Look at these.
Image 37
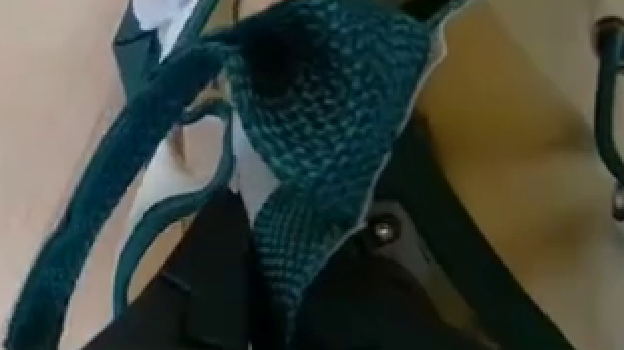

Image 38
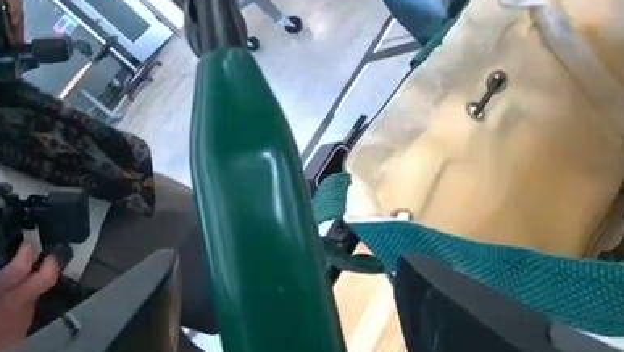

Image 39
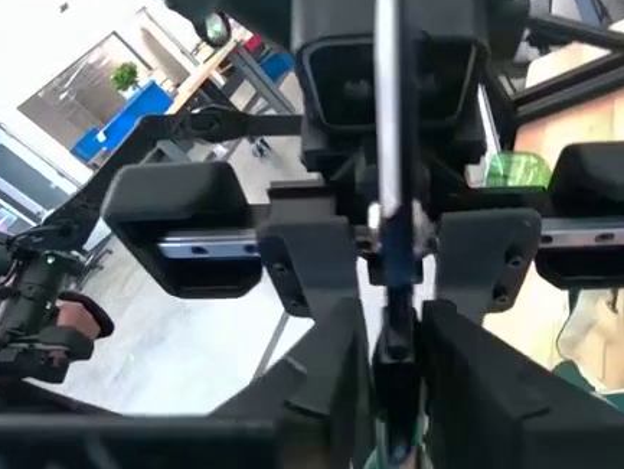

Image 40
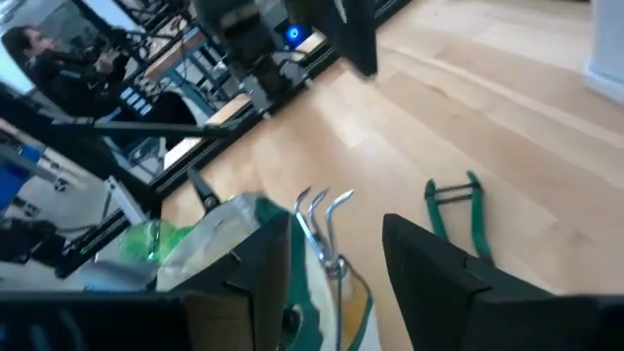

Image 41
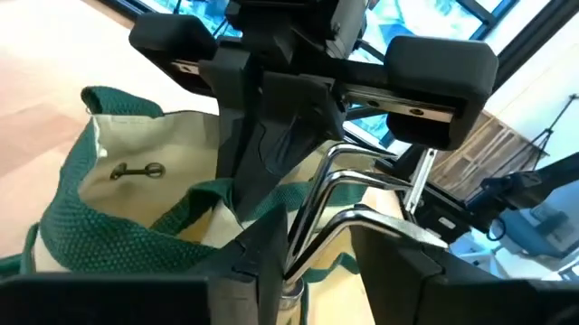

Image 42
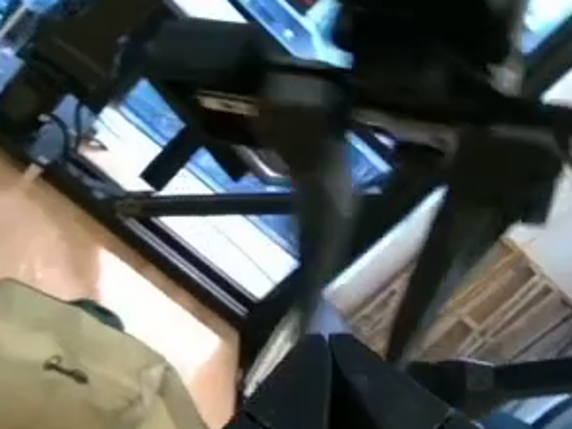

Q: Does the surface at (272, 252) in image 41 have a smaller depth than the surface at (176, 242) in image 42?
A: yes
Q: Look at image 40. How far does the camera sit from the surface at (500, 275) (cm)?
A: ~6.5 centimeters
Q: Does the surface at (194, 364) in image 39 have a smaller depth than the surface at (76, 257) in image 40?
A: no
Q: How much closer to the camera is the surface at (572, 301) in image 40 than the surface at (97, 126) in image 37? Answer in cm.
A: 17.0 centimeters
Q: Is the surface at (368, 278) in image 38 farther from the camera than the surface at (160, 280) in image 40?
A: yes
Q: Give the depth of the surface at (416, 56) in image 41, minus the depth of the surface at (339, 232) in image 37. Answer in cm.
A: 3.3 centimeters
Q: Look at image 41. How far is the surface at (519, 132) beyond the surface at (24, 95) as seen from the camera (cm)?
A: ~274.2 centimeters
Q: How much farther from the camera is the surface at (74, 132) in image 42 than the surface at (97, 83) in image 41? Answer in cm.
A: 34.5 centimeters
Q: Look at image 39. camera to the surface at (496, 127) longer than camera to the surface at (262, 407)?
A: yes
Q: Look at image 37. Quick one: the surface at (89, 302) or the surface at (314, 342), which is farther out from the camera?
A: the surface at (89, 302)
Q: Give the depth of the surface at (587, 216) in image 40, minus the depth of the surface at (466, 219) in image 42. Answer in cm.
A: 5.3 centimeters
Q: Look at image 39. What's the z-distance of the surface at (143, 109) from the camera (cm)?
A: ~345.2 centimeters
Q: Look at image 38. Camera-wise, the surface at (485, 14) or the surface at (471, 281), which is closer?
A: the surface at (471, 281)
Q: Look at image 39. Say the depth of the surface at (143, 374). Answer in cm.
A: ~321.2 centimeters
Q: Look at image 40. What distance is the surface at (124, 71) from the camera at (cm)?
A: ~183.2 centimeters
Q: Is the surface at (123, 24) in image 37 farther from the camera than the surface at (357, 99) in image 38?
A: no
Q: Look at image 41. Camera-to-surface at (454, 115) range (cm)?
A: ~12.4 centimeters
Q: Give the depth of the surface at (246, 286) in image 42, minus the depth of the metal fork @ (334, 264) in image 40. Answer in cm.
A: 57.1 centimeters
